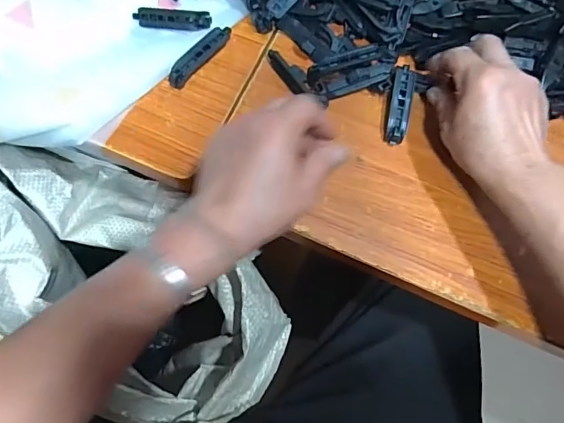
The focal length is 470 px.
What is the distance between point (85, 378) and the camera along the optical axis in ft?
0.901

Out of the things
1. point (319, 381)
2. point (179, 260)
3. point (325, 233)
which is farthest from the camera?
point (319, 381)

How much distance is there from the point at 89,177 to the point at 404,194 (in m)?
0.363

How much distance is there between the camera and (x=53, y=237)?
1.608ft

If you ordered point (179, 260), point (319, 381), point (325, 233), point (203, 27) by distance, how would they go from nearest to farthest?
point (179, 260), point (325, 233), point (203, 27), point (319, 381)

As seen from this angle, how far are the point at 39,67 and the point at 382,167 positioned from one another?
0.326 metres

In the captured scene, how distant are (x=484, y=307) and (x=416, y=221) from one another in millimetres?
86

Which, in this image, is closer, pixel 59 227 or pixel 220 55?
pixel 220 55

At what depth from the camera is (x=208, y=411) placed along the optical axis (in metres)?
0.431

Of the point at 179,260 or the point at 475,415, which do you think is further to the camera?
the point at 475,415

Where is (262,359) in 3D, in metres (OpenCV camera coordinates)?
(-0.019, 0.137, 0.451)

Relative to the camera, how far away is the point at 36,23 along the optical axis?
41.1cm

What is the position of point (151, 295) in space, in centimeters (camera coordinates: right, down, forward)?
(-7.8, 4.9, 28.1)

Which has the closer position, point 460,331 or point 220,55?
point 220,55

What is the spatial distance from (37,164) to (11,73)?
12.2 centimetres

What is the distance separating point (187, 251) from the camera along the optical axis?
0.288 metres

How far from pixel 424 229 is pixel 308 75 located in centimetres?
17.5

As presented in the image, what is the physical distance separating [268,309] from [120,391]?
0.491 feet

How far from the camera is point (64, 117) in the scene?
417 mm

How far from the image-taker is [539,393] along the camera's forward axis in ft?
3.136

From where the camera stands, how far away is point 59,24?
16.46 inches

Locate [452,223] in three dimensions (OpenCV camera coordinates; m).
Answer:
(0.147, 0.009, 0.405)

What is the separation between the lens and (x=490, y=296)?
1.275 ft
